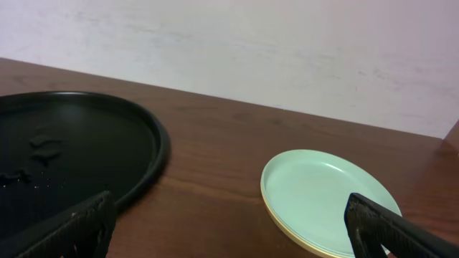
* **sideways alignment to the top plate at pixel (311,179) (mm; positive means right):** 134
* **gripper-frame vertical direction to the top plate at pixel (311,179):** down
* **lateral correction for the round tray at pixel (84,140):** left
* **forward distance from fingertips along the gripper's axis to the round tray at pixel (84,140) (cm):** 26.4
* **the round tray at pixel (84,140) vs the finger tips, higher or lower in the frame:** higher
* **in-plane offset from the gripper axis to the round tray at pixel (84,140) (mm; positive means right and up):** -236, -106
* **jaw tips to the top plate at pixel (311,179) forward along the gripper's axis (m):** 0.235
